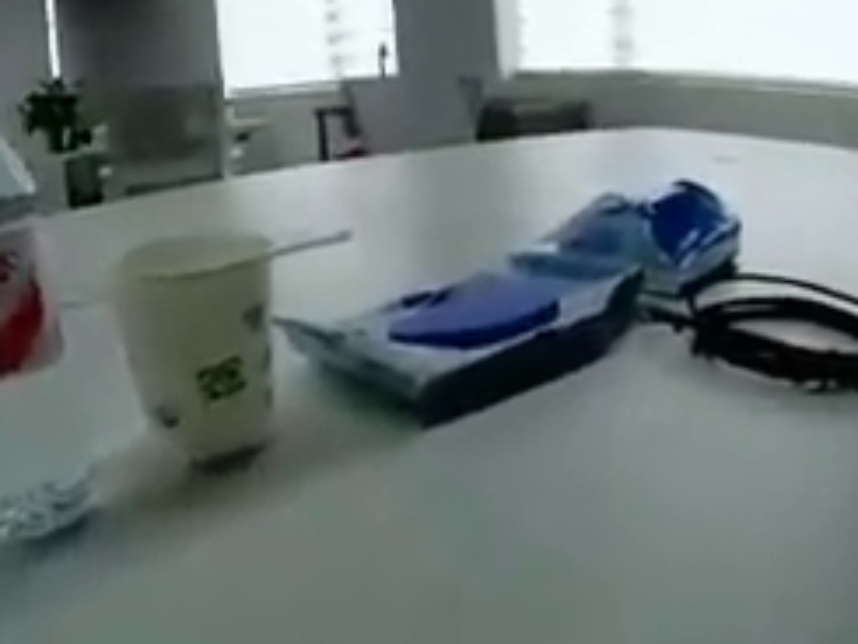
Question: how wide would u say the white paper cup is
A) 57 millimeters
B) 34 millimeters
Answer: A) 57 millimeters

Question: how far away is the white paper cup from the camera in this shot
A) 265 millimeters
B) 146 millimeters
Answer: A) 265 millimeters

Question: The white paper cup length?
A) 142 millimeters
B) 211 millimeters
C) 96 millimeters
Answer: C) 96 millimeters

